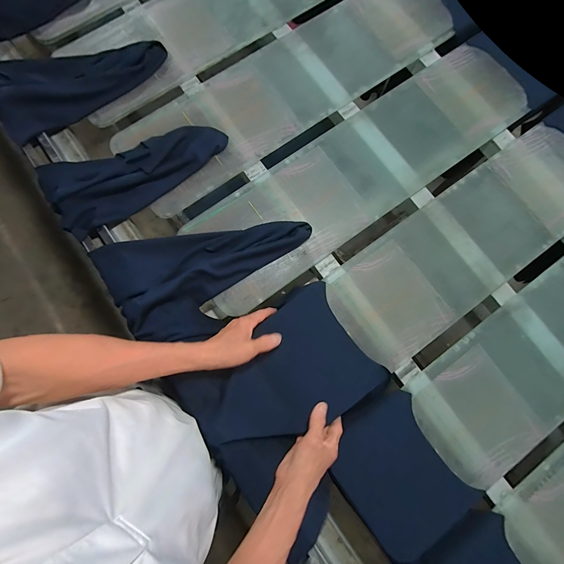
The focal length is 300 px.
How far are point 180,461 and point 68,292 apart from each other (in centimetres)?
128.5

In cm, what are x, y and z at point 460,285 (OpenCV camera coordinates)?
(32.3, 0.7, 53.8)

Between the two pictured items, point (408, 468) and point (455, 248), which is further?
point (455, 248)

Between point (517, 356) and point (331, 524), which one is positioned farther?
point (517, 356)

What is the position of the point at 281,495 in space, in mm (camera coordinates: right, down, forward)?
(0, 287, 399)

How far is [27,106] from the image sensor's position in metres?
0.539

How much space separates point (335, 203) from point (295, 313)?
222 millimetres

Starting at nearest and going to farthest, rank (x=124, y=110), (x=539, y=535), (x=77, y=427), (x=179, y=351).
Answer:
1. (x=77, y=427)
2. (x=179, y=351)
3. (x=539, y=535)
4. (x=124, y=110)

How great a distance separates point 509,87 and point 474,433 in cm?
68.7

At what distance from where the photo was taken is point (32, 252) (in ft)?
4.484

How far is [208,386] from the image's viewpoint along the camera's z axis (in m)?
0.470

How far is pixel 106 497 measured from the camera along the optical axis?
8.73 inches

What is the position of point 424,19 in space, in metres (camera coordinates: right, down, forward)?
(0.306, -0.564, 0.639)

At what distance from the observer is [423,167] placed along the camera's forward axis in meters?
0.577

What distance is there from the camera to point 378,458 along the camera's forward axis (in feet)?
1.605

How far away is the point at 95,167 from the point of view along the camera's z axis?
524mm

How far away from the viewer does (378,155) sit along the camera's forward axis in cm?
58.0

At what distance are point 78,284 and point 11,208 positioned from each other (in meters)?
0.542

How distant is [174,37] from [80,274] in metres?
1.075

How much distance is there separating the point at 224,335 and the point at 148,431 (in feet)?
0.533

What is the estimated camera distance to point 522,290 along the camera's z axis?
1.792ft

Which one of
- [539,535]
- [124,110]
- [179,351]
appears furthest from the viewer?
[124,110]

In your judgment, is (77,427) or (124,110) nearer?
(77,427)
